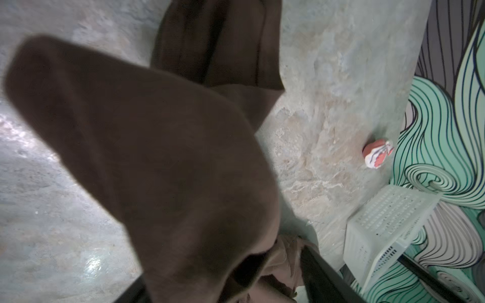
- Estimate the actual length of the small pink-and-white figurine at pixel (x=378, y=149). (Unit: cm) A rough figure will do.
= 6
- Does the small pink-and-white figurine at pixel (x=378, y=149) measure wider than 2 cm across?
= yes
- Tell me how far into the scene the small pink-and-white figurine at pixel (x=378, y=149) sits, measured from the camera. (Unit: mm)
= 323
